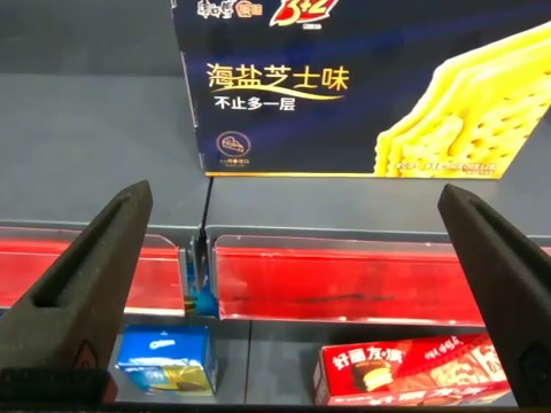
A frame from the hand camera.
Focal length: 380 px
**Find a red shelf-edge strip and give the pixel. Write "can't see it" for anything that's not in the picture.**
(365, 281)

